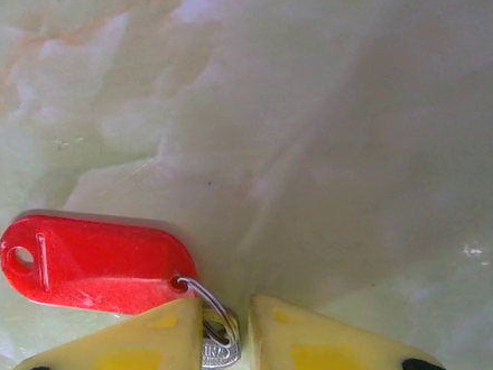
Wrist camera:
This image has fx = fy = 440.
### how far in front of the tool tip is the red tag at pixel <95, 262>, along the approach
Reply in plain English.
Moving straight along its axis, the tool tip reaches the level of the red tag at pixel <95, 262> after 0.010 metres.

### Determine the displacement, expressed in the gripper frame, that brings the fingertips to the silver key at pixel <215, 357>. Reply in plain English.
For the tool tip to get to the silver key at pixel <215, 357>, move it 0.002 metres left, 0.012 metres down and 0.000 metres forward.

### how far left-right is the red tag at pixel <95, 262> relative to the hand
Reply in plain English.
The left-right offset of the red tag at pixel <95, 262> with respect to the end effector is 0.029 metres left.

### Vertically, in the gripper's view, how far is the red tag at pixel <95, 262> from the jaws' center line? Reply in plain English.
The gripper's vertical error to the red tag at pixel <95, 262>, expressed in its own frame, is 0.006 metres up.

